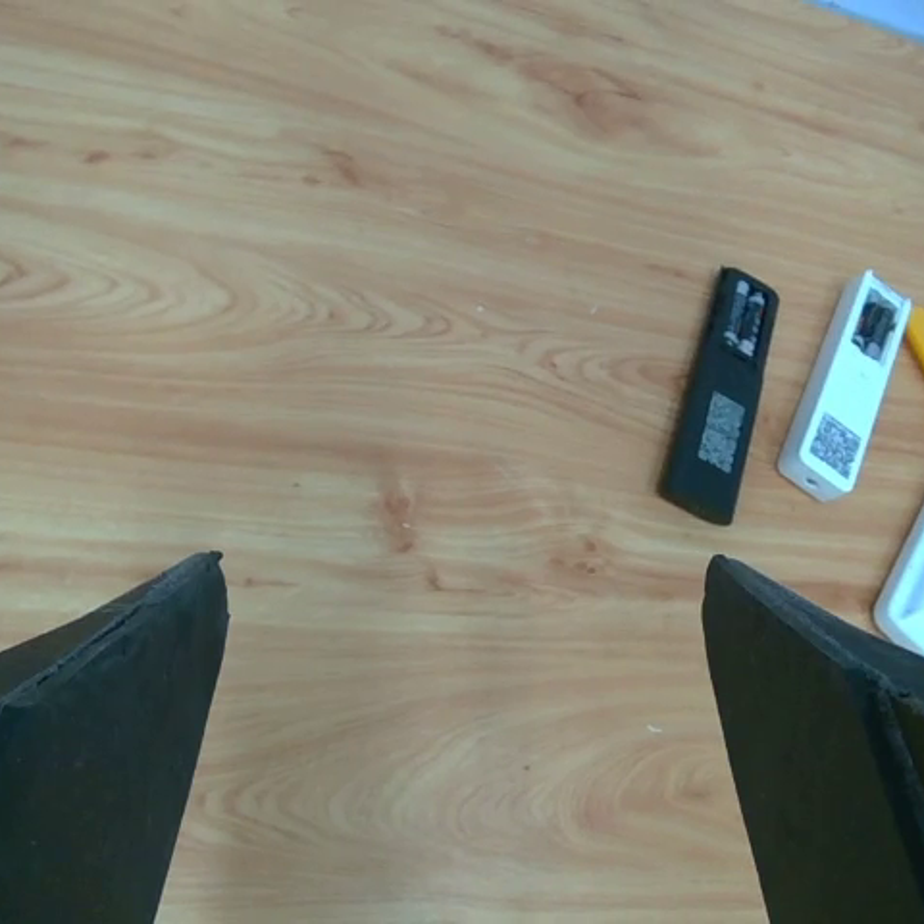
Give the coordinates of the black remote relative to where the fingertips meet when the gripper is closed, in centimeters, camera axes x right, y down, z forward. (11.4, -1.4, 25.2)
